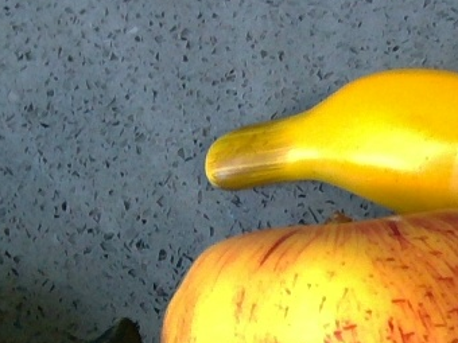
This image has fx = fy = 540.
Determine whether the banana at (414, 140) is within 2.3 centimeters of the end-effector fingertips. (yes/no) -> No
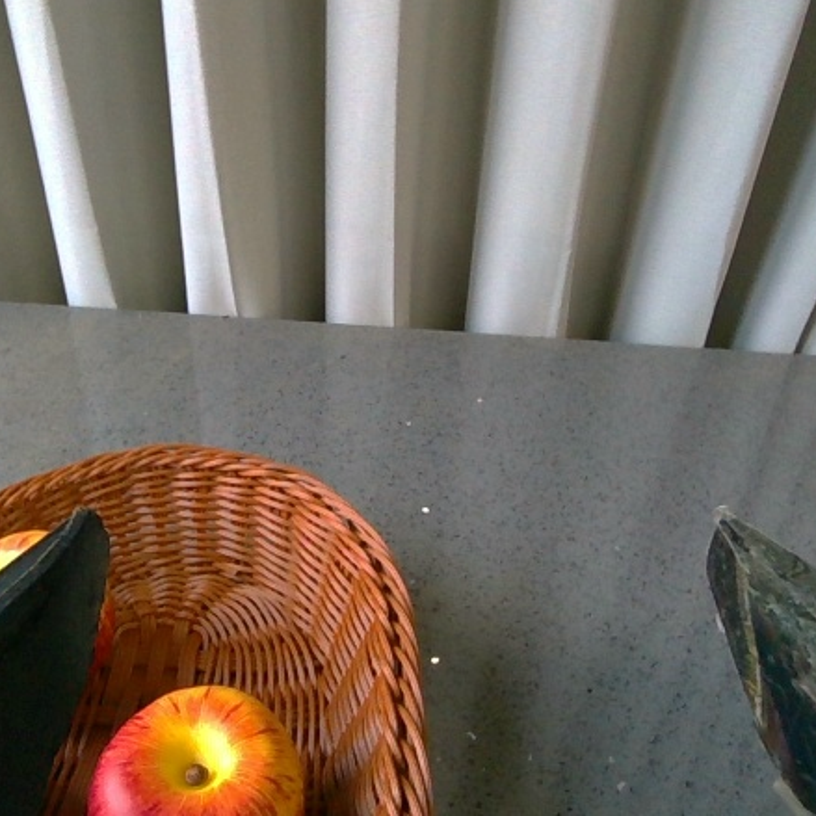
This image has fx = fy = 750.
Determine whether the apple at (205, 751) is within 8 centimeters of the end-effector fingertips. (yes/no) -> No
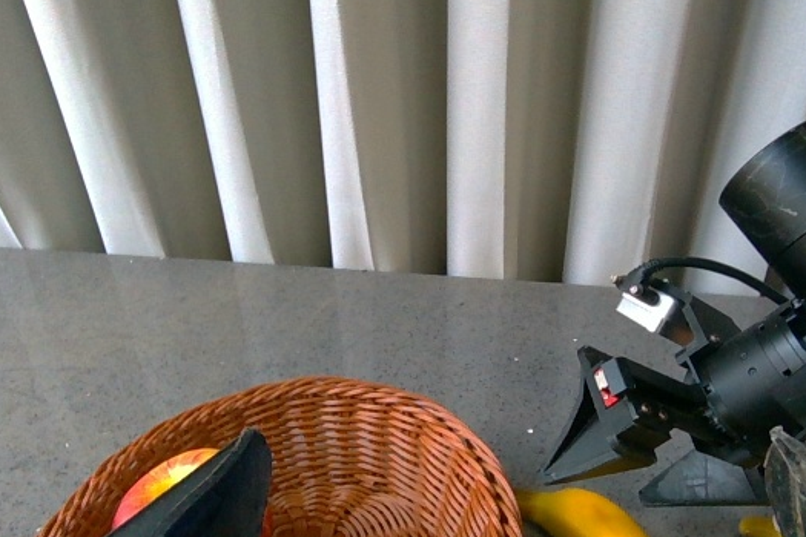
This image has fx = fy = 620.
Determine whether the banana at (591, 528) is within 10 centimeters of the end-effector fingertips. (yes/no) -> No
